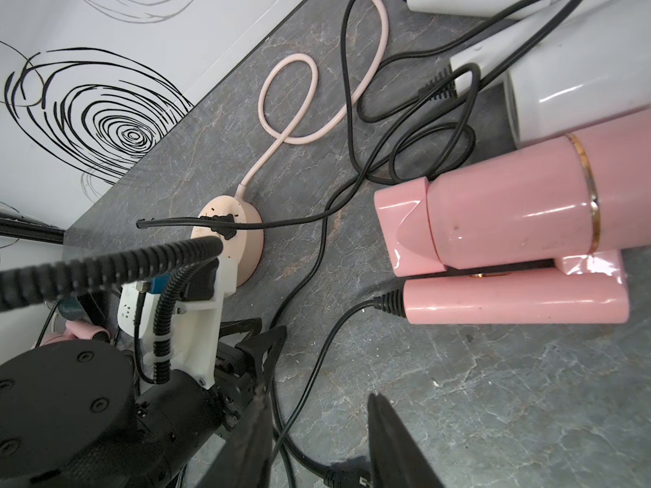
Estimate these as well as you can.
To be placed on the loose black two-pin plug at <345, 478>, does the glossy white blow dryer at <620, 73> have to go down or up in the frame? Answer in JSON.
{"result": "down"}

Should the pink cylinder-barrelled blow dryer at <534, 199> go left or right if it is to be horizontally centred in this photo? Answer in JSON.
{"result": "left"}

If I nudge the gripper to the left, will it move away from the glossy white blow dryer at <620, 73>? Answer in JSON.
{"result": true}

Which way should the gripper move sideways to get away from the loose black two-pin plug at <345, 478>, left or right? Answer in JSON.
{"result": "left"}

